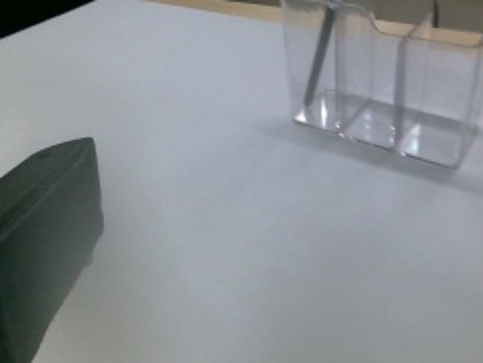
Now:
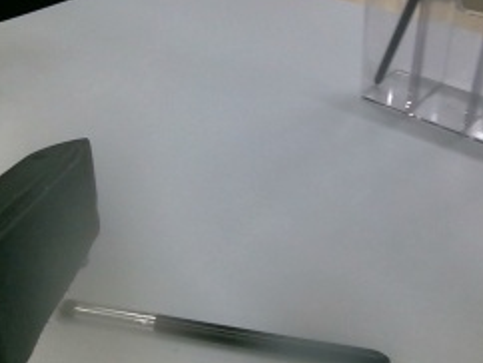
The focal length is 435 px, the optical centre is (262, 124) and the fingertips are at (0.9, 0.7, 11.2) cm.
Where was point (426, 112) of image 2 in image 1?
[357, 130]
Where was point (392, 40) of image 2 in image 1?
[315, 62]
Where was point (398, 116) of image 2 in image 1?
[328, 137]
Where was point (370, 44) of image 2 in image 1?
[293, 68]
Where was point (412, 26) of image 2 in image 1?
[331, 47]
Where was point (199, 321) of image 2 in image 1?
out of view
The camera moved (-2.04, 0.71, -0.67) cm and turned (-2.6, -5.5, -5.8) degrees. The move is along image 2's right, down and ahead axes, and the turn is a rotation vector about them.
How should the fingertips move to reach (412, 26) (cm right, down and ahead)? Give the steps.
In image 1: (331, 47)
Lens distortion: small
With the camera's turn undone = (331, 47) rotated by (2.6, 5.5, 5.8) degrees = (384, 34)
Parallax in x = 384 - 412 = -28 px
Pixels from centre = 384 - 262 = 122 px
Depth = (focal length * move right - pixels from centre * move ahead) / parallax = (435 * (-2.04) - 122 * (-0.67)) / (-28) = (-887.4 - (-81.74)) / (-28) = -805.66 / (-28) = 28.8 cm
Right of the camera = (x - centre x) * depth / focal length = (412 - 262) * 28.8 / 435 = 9.9 cm
Down from the camera = (y - centre y) * depth / focal length = (26 - 124) * 28.8 / 435 = -6.5 cm
Offset = (right, down, depth) - fingertips = (9.9, -6.5, 28.8) - (0.9, 0.7, 11.2) = (9.0, -7.2, 17.6) cm
If I closed now, would that point be between the fingertips? no
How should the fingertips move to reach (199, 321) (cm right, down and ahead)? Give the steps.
In image 1: out of view, so can't triangulate
Depth by eye ≈ 19.8 cm
Right of the camera = (x - centre x) * depth / focal length = (199 - 262) * 19.8 / 435 = -2.9 cm
Down from the camera = (y - centre y) * depth / focal length = (321 - 124) * 19.8 / 435 = 9.0 cm
Offset = (right, down, depth) - fingertips = (-2.9, 9.0, 19.8) - (0.9, 0.7, 11.2) = (-3.8, 8.3, 8.6) cm
If I closed now, would that point be between the fingertips? no
